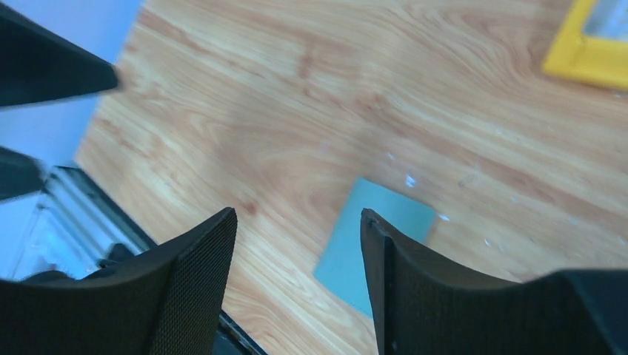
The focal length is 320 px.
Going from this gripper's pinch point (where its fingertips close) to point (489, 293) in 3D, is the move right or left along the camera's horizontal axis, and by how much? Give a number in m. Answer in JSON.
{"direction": "right", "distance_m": 0.030}

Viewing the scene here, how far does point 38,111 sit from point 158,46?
20.7cm

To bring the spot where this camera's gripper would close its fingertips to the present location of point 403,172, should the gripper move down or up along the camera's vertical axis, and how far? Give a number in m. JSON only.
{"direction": "up", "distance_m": 0.022}

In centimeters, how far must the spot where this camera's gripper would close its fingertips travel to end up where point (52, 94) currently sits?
15.6

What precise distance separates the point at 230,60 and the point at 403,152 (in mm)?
243

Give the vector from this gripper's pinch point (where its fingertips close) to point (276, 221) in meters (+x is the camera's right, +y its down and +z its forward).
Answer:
(-0.031, 0.029, 0.190)

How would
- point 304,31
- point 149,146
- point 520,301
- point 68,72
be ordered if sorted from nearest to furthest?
1. point 520,301
2. point 68,72
3. point 304,31
4. point 149,146

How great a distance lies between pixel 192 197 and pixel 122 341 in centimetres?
35.1

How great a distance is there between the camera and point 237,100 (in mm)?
381

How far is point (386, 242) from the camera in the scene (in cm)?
10.1

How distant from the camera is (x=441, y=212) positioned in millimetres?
270

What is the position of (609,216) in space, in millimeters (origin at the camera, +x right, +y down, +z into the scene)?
(211, 29, 223)

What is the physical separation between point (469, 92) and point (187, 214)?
33.5 cm

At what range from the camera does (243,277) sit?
0.35 metres

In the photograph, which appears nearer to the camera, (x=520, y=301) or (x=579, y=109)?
(x=520, y=301)

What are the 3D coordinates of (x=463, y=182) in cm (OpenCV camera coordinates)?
(12.8, 0.6, 26.6)

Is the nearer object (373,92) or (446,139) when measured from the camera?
(446,139)

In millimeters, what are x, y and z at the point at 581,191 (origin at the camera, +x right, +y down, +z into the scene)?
(199, 12, 231)

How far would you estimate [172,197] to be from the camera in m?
0.41

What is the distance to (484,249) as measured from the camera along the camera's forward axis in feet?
0.83

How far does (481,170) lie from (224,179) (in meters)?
0.27

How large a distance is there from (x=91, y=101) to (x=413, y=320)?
60.1cm

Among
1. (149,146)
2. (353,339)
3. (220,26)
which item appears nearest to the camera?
(353,339)

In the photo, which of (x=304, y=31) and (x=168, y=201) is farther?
(x=168, y=201)

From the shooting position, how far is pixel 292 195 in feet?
1.10

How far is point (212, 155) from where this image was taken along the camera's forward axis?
0.39 m

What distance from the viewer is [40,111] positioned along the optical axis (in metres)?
0.47
